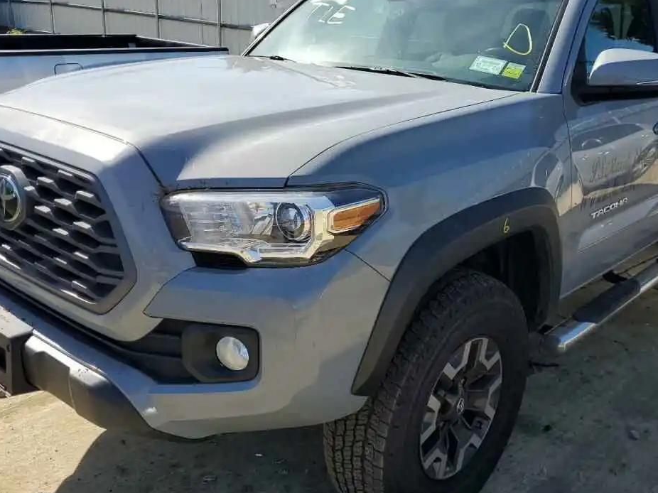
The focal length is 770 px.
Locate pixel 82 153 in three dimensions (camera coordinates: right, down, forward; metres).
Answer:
(-0.68, -0.26, 2.16)

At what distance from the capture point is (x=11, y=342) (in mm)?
2298

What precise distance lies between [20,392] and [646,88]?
2.61m

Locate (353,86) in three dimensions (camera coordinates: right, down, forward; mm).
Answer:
(91, -594, 2835)

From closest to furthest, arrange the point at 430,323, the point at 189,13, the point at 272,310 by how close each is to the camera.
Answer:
the point at 272,310 → the point at 430,323 → the point at 189,13

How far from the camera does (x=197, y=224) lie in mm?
2047

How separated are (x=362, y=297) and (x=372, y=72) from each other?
1.39m

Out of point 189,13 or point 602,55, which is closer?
point 602,55

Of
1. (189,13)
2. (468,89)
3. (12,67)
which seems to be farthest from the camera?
(189,13)

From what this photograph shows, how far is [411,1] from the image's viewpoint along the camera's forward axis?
347 cm

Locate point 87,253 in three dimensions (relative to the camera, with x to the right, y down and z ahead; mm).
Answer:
(-670, 20, 2172)

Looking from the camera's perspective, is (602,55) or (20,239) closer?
(20,239)

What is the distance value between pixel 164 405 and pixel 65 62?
4.58 m

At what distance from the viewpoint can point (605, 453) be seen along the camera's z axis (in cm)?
313

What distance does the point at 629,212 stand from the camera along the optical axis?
11.4ft

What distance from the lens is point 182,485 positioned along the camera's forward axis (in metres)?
2.91

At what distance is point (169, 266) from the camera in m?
2.05

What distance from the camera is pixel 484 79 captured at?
2.98m

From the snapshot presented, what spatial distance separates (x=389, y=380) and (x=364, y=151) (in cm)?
69

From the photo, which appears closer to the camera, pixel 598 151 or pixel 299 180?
pixel 299 180

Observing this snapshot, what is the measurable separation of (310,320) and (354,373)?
0.24m

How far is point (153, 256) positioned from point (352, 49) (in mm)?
1755

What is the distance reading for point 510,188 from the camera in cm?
256
